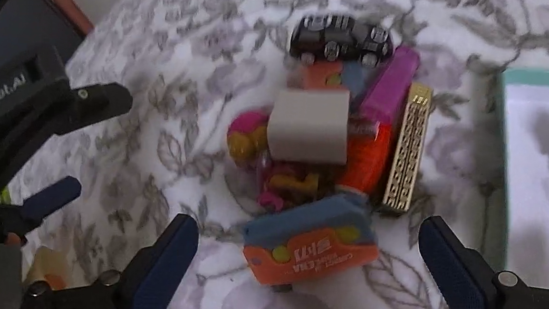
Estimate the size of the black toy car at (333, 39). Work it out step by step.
Real size: about 7.1 cm
Opposite edges: (290, 38), (391, 42)
Size in pixels = sqrt((391 - 290)^2 + (42 - 38)^2) = 101 px
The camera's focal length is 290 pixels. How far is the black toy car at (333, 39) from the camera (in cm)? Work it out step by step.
Depth = focal length * real size / size in pixels = 290 * 7.1 / 101 = 20.4 cm
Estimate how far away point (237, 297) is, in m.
0.16
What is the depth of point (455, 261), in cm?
7.9
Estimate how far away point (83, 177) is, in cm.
28.6
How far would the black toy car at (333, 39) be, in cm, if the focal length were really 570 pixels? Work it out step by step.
Depth = focal length * real size / size in pixels = 570 * 7.1 / 101 = 40.1 cm
